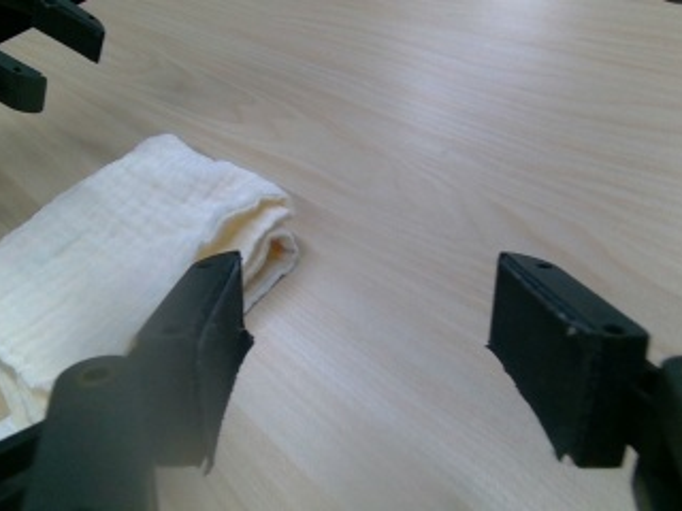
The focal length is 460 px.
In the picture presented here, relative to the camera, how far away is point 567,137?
0.826ft

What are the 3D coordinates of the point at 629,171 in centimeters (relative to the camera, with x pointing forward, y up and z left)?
(22.9, 4.1, -14.1)

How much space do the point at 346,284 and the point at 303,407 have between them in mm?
60

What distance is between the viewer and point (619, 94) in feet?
0.879

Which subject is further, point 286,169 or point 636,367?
point 286,169

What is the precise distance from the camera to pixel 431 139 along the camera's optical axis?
0.269 metres

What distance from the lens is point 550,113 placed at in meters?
0.267

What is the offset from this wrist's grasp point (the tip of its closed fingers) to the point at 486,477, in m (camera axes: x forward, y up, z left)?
(0.042, -0.066, -0.043)

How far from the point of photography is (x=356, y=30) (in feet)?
1.208

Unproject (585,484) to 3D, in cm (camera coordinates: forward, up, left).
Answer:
(14.9, -7.3, -7.8)

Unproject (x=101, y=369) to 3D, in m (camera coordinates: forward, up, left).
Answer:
(0.066, -0.017, 0.035)

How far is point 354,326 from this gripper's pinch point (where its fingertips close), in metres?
0.088

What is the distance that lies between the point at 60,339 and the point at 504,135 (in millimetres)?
252

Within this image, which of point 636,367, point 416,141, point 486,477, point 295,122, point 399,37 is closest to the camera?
point 636,367

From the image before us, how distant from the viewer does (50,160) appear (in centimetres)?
32.0

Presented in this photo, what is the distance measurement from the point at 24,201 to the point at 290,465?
25.4cm

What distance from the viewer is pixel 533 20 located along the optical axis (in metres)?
0.335

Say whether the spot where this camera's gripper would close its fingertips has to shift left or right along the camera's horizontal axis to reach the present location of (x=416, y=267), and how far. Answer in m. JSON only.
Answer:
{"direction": "right", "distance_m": 0.029}

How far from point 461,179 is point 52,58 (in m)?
0.422

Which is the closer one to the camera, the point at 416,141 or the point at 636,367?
the point at 636,367

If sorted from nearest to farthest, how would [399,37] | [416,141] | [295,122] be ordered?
1. [416,141]
2. [295,122]
3. [399,37]

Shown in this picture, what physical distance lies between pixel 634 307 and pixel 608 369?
0.452 feet

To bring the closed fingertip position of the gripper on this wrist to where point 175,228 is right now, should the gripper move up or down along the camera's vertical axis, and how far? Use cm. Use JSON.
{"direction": "up", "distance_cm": 2.2}

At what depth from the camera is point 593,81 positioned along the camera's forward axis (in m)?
0.279

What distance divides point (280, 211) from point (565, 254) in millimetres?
131

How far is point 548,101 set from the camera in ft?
0.900

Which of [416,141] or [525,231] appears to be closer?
[525,231]
